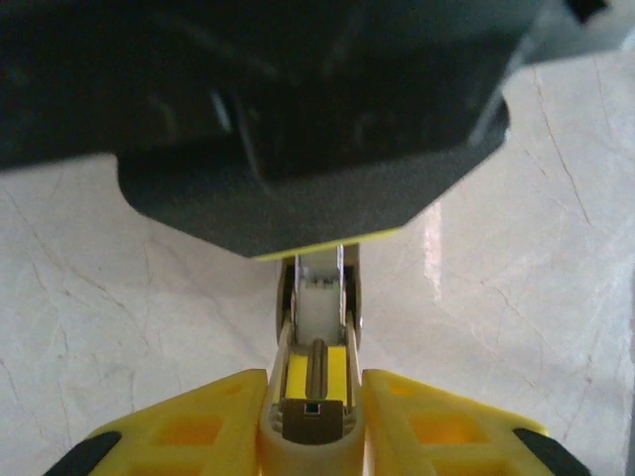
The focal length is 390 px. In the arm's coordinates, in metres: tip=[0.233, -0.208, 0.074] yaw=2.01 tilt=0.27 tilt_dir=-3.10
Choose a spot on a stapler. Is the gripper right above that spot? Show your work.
Stapler: pixel (316, 391)
Spot straight below the gripper: (315, 386)
Error right in the picture ≈ 0.000 m
Error up in the picture ≈ 0.000 m
Picture right, in the arm's axes = (cos(yaw), sin(yaw)) = (cos(2.01), sin(2.01)) = (-0.425, 0.905)
Picture up, in the arm's axes = (-sin(yaw), cos(yaw)) = (-0.905, -0.425)
Move = error right × picture right + error up × picture up = 0.000 × (-0.425, 0.905) + 0.000 × (-0.905, -0.425) = (0.000, 0.000) m
New position = tip + move = (0.233, -0.208) + (0.000, 0.000) = (0.233, -0.208) m
Distance to move = √(0.000² + 0.000²) = 0.000 m
Lined up (within 0.02 m)? 0.000 < 0.02, so yes
